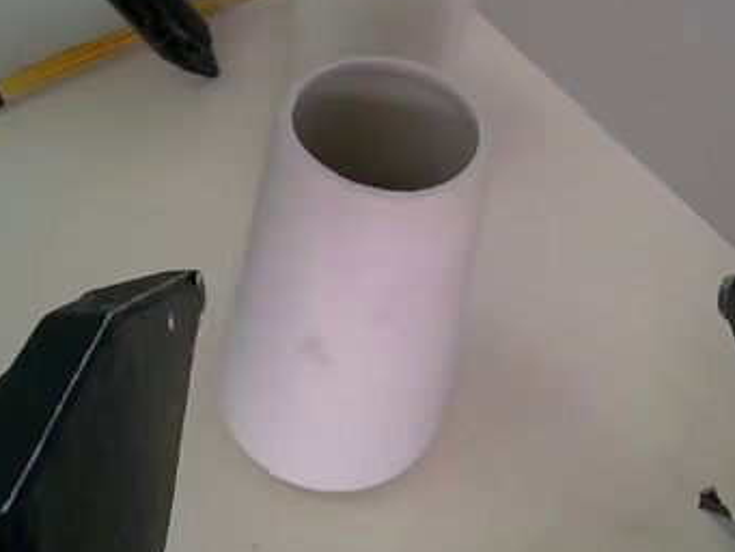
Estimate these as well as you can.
Compute the norm of the vector from the point at (559, 113) to the point at (167, 313). Report lengths in millimeters.
412
The point at (464, 246) or the point at (173, 74): which one is farther away from the camera?
point at (173, 74)
I want to know how far the point at (378, 72) is from the camera. Report lengths in millimeters.
241
The point at (229, 7) to the point at (378, 72), how far? Report lengths in millimeters.
262
Measure the straight-line distance from the point at (731, 537) to the point at (173, 74). Report lengths in millimeters.
333
camera to the point at (731, 537) longer than camera to the point at (229, 7)?
No
